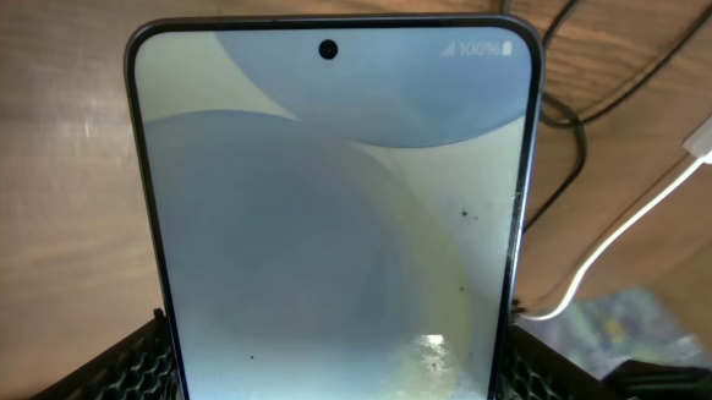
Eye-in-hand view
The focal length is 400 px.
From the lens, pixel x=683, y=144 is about 0.396 m away.
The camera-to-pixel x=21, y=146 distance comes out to 0.171 m.
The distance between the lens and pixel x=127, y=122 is 0.181 m.
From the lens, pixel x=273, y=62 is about 0.071 m away.
